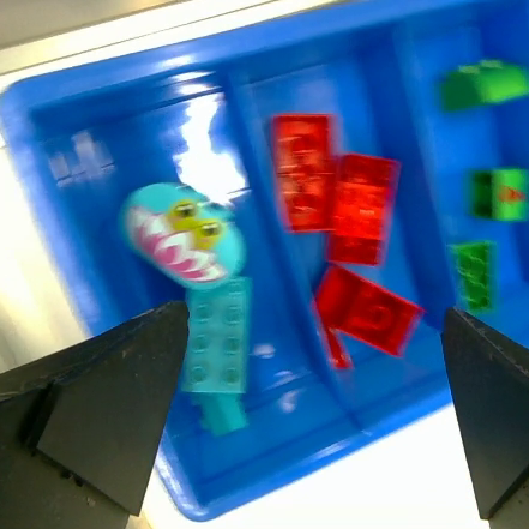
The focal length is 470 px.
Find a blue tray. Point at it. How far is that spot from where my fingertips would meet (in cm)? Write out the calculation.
Where the fingertips would meet: pixel (311, 316), depth ≈ 14.9 cm
Blue tray: pixel (95, 132), depth ≈ 23.9 cm
Ahead = object depth − fingertip depth = 23.9 − 14.9 = 9.0 cm
Right of the fingertips ≈ -11.5 cm
Down from the fingertips ≈ -8.4 cm
Straight-line distance = √(ahead² + right² + down²) = √(9.0² + (-11.5)² + (-8.4)²) = 16.8 cm
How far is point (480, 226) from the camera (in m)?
0.322
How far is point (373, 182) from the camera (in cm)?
27.3
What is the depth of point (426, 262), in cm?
28.4
